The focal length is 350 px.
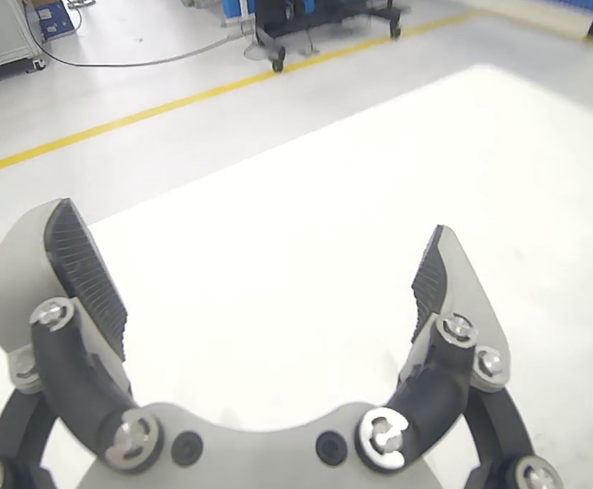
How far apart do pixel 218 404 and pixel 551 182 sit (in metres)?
0.449

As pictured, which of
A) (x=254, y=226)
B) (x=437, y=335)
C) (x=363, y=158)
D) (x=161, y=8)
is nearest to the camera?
(x=437, y=335)

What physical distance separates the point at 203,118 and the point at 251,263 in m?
1.670

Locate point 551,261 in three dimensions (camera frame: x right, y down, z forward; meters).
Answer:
(0.254, 0.017, 0.355)

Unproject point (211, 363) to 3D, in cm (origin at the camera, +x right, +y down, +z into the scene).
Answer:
(-7.1, 9.9, 29.1)

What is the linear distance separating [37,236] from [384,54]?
8.265 feet

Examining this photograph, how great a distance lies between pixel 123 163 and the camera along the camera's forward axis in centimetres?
158.7

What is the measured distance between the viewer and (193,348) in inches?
11.74

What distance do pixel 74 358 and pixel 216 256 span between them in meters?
0.290

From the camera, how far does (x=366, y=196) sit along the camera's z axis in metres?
0.410

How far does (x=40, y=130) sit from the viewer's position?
5.822ft

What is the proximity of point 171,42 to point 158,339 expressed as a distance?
284.6 cm

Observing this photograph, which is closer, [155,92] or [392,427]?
[392,427]

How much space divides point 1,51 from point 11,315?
3244mm

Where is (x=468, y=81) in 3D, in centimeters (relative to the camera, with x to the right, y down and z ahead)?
(29.5, -27.8, 57.7)

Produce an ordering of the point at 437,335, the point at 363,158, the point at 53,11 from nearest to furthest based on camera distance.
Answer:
the point at 437,335
the point at 363,158
the point at 53,11

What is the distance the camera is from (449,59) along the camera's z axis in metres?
2.120

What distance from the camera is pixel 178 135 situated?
1.710 meters

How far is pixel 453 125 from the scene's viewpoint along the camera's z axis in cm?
50.0

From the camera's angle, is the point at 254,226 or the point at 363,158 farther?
the point at 363,158

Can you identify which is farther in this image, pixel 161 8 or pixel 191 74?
pixel 161 8

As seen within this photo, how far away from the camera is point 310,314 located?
31.9cm

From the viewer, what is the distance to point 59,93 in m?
2.025
